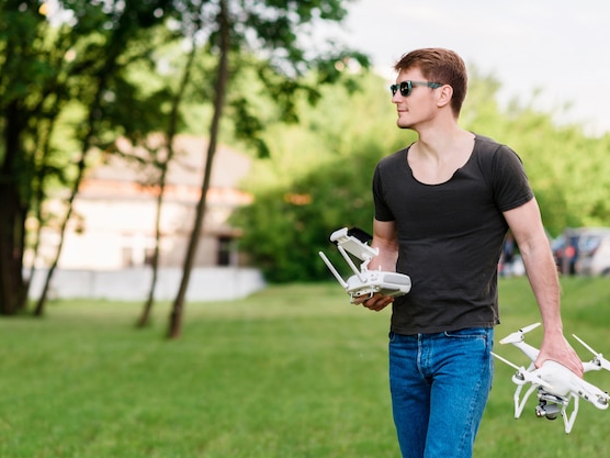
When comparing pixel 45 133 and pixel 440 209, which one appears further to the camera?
pixel 45 133

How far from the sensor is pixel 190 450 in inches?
309

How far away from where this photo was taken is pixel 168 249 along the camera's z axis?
56.7 m

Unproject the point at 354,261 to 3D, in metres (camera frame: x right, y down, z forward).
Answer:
(0.22, 0.14, 4.34)

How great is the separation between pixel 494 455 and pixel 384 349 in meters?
8.69

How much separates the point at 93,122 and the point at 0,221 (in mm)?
4732

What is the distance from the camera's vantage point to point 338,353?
50.6 ft

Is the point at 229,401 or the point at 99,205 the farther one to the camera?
the point at 99,205

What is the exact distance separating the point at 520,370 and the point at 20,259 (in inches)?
998

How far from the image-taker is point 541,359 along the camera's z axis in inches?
142

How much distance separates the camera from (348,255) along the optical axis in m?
4.12

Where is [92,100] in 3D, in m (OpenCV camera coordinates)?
(-5.23, -3.16, 24.43)

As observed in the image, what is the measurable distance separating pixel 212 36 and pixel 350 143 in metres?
35.6

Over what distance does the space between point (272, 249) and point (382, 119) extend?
38.6 feet

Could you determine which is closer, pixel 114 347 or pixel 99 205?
pixel 114 347

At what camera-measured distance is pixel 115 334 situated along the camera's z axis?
19.8 meters

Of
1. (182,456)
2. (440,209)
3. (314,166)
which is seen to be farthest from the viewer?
(314,166)

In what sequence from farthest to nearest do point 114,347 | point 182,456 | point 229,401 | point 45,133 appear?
point 45,133 → point 114,347 → point 229,401 → point 182,456

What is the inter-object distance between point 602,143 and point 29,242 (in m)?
27.8

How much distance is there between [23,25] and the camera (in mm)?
14554

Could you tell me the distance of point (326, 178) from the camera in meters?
51.8

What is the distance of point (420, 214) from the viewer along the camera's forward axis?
3942mm

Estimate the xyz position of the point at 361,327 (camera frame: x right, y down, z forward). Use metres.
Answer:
(1.20, 2.10, 21.05)
